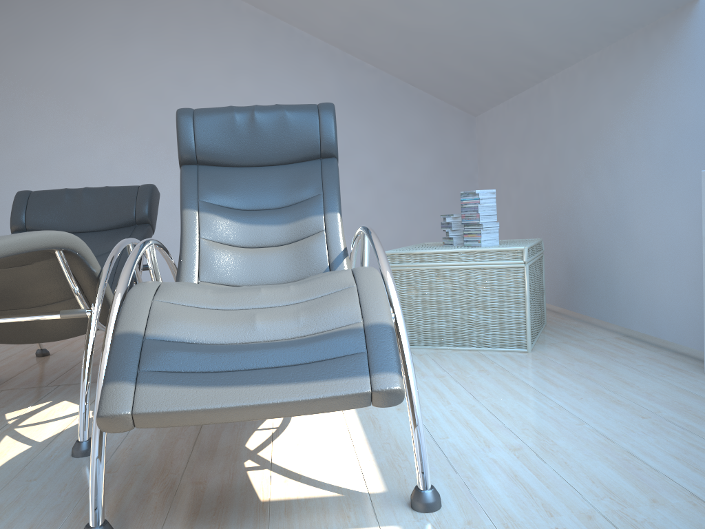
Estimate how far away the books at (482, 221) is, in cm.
321.8
